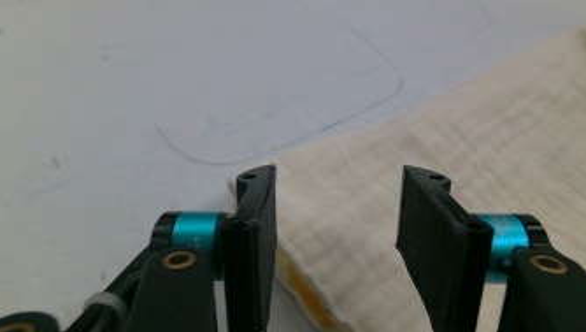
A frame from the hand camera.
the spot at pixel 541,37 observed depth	0.292 m
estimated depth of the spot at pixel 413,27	0.272 m
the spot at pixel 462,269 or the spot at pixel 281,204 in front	The spot at pixel 462,269
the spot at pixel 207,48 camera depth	0.220 m
